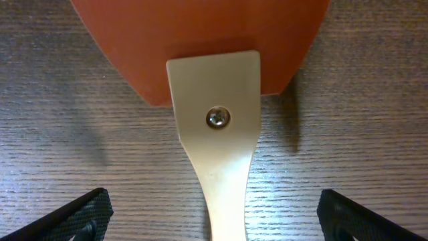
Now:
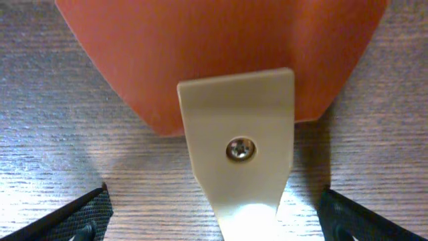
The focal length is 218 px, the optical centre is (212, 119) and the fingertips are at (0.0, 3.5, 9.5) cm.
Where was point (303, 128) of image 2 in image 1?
[271, 105]
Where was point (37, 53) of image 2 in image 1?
[42, 34]
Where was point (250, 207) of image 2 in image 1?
[226, 167]
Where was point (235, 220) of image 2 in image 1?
[214, 180]
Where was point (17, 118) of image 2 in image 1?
[20, 93]
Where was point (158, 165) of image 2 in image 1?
[149, 136]
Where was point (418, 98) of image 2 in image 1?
[361, 81]
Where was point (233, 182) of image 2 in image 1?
[213, 146]
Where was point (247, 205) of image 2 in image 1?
[224, 166]
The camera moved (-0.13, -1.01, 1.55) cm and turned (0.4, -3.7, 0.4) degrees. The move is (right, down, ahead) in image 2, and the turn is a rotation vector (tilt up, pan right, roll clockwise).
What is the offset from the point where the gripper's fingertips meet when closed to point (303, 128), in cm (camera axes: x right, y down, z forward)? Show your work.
Match in image 1: (271, 105)
Lens distortion: small
Corrected for the turn = (271, 105) rotated by (-0.4, 3.7, -0.4) degrees = (286, 106)
Disparity in y = 106 - 128 = -22 px
Pixels from centre = 106 - 119 = -13 px
Depth = (focal length * move down - pixels from centre * move ahead) / disparity = (218 * (-1.01) - (-13) * 1.55) / (-22) = (-220.18 - (-20.15)) / (-22) = -200.03 / (-22) = 9.1 cm
Right of the camera = (x - centre x) * depth / focal length = (303 - 212) * 9.1 / 218 = 3.8 cm
Down from the camera = (y - centre y) * depth / focal length = (128 - 119) * 9.1 / 218 = 0.4 cm
From the fingertips = (right, down, depth) - fingertips = (3.8, 0.4, 9.1) - (0.0, 3.5, 9.5) = (3.8, -3.1, -0.4) cm
Between the fingers? no
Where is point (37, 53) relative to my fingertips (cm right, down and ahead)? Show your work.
Match in image 1: (42, 34)
Lens distortion: small
Corrected for the turn = (42, 34) rotated by (-0.4, 3.7, -0.4) degrees = (63, 41)
Disparity in x = 63 - 37 = 26 px
Pixels from centre = 63 - 212 = -149 px
Depth = (focal length * move right - pixels from centre * move ahead) / disparity = (218 * (-0.13) - (-149) * 1.55) / 26 = (-28.34 - (-230.95)) / 26 = 202.61 / 26 = 7.8 cm
Right of the camera = (x - centre x) * depth / focal length = (37 - 212) * 7.8 / 218 = -6.3 cm
Down from the camera = (y - centre y) * depth / focal length = (53 - 119) * 7.8 / 218 = -2.4 cm
From the fingertips = (right, down, depth) - fingertips = (-6.3, -2.4, 7.8) - (0.0, 3.5, 9.5) = (-6.3, -5.9, -1.7) cm
Between the fingers? no
